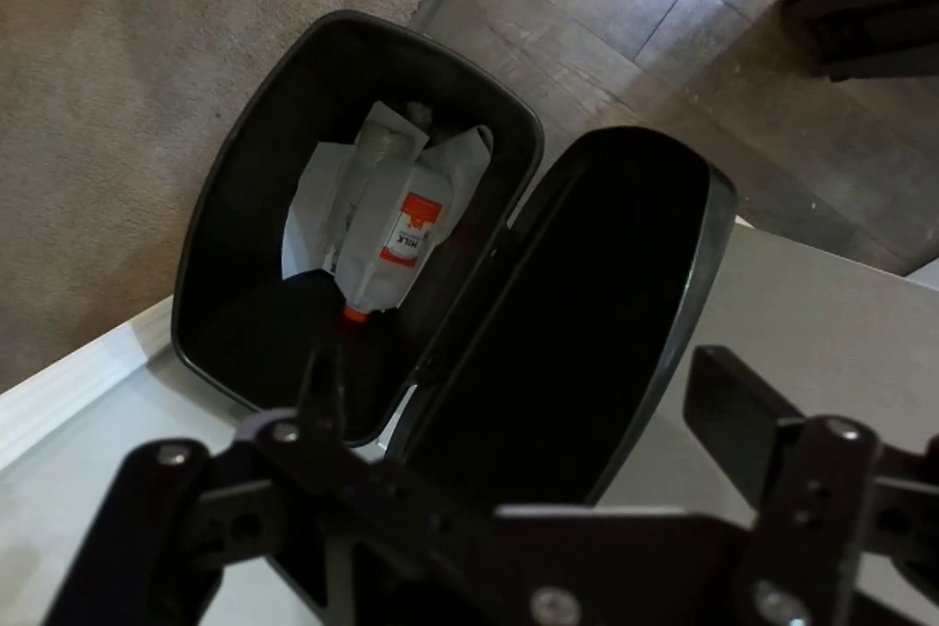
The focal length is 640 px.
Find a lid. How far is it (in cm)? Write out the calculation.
Pixel: (563, 322)
Endpoints: (493, 503), (673, 138)
Size in pixels = sqrt((673 - 493)**2 + (503 - 138)**2) = 407 px
Real size ~ 28.7 cm
Distance from the camera = focal length * real size / size in pixels = 640 * 28.7 / 407 = 45.1 cm
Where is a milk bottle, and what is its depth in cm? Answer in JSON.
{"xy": [397, 235], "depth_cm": 90.5}
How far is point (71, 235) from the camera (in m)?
1.207
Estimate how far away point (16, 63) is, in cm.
113.1
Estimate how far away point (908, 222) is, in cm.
113.4
